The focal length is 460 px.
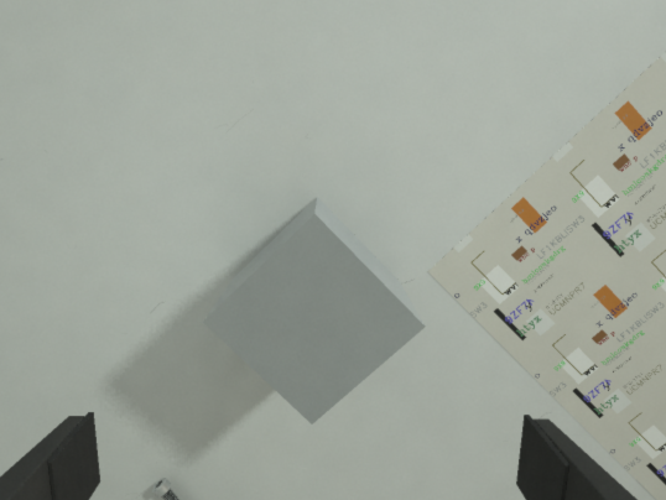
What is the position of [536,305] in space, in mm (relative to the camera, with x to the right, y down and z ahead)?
(85, 23, 195)

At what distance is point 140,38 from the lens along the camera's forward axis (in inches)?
6.67

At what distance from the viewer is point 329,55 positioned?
0.17m

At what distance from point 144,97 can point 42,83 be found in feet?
0.13

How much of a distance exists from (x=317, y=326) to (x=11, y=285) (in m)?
0.14

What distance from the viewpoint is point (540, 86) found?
0.18 metres

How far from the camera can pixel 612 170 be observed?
0.603 ft

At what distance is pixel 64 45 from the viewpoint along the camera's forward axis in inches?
6.66

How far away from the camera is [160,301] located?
0.19m

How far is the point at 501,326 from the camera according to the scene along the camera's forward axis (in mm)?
197

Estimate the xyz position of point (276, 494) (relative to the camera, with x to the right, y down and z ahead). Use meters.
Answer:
(-0.027, 0.114, 0.214)

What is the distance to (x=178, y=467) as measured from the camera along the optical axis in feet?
0.69

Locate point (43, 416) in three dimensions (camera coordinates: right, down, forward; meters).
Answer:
(-0.132, 0.076, 0.203)

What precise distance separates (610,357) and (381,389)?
0.10 meters

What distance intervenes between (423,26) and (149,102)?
109mm

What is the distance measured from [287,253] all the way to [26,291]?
0.13m

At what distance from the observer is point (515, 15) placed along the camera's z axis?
0.561 feet
